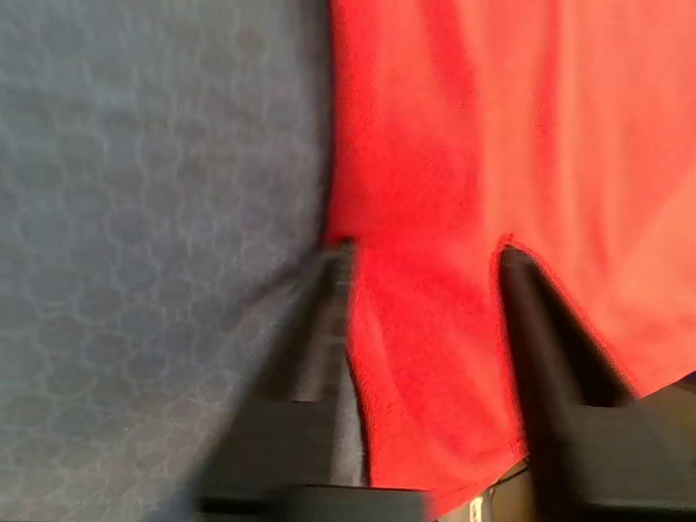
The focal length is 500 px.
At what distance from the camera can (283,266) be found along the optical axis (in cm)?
12.0

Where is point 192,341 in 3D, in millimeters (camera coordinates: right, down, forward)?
(-32, 17, 105)

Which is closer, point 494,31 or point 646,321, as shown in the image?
point 494,31

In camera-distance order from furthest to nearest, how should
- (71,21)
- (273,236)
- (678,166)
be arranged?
(678,166) > (273,236) > (71,21)

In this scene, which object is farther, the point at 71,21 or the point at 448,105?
the point at 448,105

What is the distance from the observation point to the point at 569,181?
0.481ft

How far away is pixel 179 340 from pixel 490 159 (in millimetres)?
86

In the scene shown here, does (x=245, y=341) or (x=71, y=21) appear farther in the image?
(x=245, y=341)

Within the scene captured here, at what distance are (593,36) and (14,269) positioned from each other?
151 millimetres

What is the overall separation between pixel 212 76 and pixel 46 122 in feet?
0.092

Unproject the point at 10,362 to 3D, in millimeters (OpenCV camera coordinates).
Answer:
(-54, 16, 83)

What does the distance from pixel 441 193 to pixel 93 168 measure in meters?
0.075

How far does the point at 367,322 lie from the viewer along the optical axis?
0.131 m

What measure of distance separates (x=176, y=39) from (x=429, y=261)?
0.075 meters

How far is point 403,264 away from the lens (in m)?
0.127

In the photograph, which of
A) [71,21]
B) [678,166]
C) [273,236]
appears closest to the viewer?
[71,21]

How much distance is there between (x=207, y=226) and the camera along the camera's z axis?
10.1cm

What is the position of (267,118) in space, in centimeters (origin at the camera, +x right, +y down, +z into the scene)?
(-1.6, -2.9, 10.3)

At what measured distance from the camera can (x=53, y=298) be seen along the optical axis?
0.276 ft

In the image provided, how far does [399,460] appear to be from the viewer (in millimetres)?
149

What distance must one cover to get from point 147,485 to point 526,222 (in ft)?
0.381

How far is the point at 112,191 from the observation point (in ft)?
0.282

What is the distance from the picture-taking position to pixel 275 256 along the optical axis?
0.117 m
